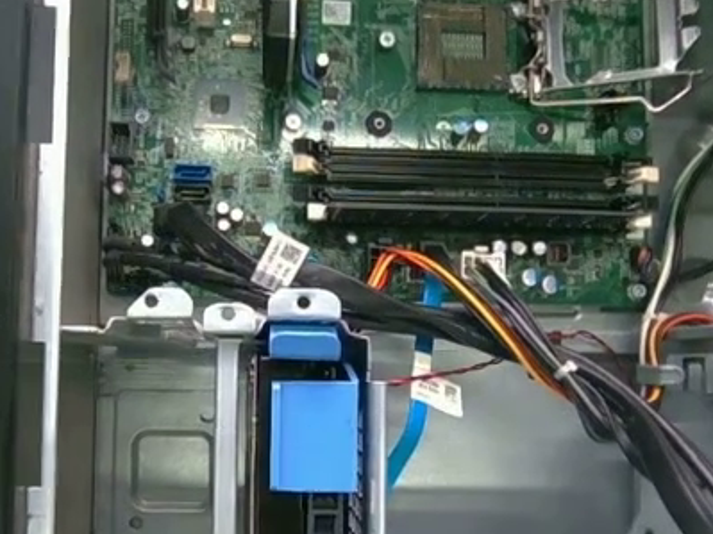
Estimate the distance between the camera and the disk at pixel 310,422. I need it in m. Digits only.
0.165
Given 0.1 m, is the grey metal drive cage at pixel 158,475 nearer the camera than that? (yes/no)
no
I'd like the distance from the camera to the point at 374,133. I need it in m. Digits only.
0.324
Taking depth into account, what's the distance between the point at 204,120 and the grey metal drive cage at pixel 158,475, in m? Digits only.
0.160
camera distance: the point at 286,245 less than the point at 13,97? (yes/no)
no
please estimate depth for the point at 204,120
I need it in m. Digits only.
0.314
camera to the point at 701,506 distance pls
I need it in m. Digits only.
0.219
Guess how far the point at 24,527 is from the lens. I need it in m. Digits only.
0.143
